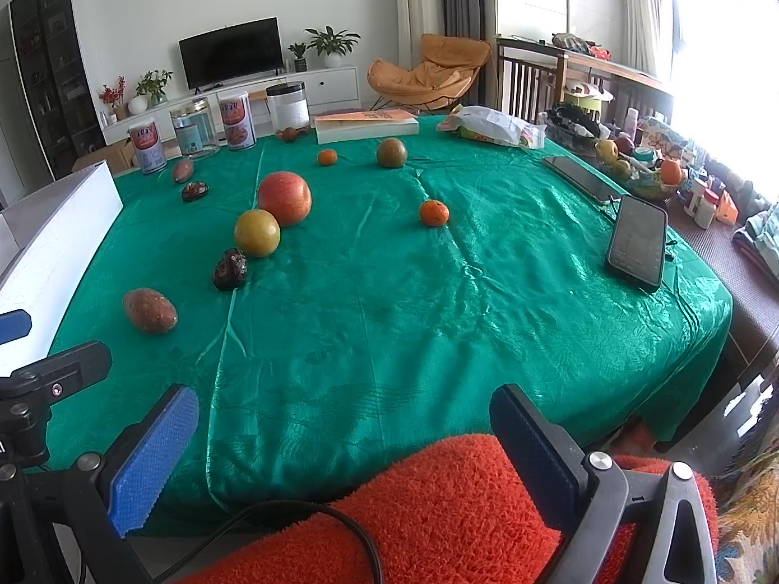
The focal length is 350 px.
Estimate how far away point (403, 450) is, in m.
0.206
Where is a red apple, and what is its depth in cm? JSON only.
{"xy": [285, 193], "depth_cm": 37.4}
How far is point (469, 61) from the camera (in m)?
1.933
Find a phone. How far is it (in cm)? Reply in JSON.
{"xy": [568, 168], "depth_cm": 48.6}
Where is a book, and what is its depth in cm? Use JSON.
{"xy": [388, 122], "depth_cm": 63.5}
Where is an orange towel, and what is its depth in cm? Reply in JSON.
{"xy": [459, 534], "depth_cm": 11.7}
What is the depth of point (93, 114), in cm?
231.7
